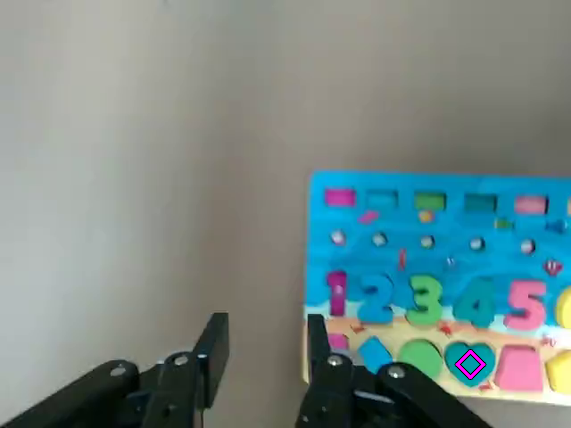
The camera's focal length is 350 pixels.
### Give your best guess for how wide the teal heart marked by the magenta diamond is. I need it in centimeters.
The real-world width of the teal heart marked by the magenta diamond is close to 3.7 cm.

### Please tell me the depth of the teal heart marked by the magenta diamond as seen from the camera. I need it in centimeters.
From the viewpoint of this photo, the teal heart marked by the magenta diamond is 27.5 cm away.

